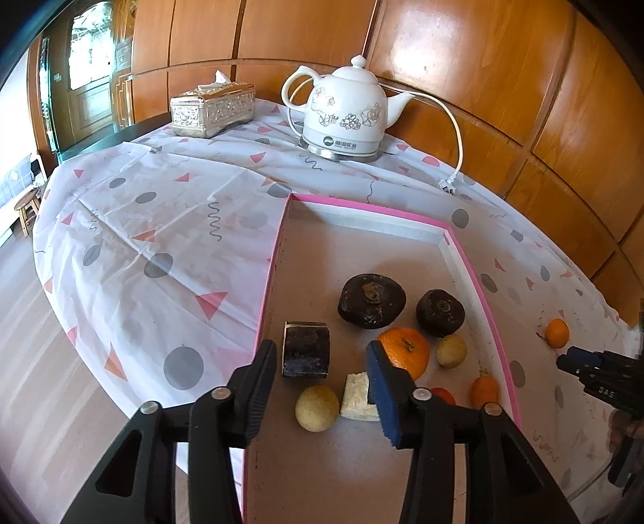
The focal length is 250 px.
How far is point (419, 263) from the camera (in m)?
0.24
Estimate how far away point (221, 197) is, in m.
0.27
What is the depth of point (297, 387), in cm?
14.7
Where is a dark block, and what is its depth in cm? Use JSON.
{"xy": [306, 355], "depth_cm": 13.0}
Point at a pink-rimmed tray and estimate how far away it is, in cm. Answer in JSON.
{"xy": [429, 258], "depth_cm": 25.2}
